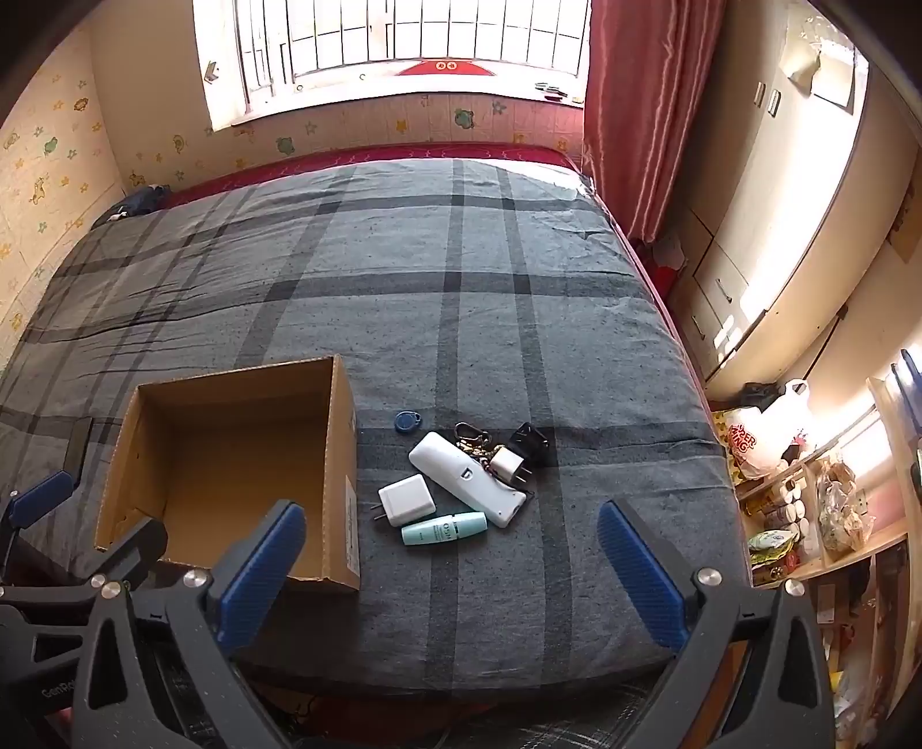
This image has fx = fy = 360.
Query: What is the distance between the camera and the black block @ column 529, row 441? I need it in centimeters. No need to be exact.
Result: About 39 cm
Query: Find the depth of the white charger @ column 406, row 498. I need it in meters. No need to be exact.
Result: About 0.36 m
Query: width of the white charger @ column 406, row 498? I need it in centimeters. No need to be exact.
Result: About 5 cm
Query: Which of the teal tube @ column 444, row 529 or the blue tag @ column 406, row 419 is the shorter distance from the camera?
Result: The teal tube
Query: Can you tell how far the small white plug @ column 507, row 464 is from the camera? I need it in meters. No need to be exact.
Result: About 0.38 m
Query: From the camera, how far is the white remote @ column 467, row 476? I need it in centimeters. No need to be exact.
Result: About 38 cm
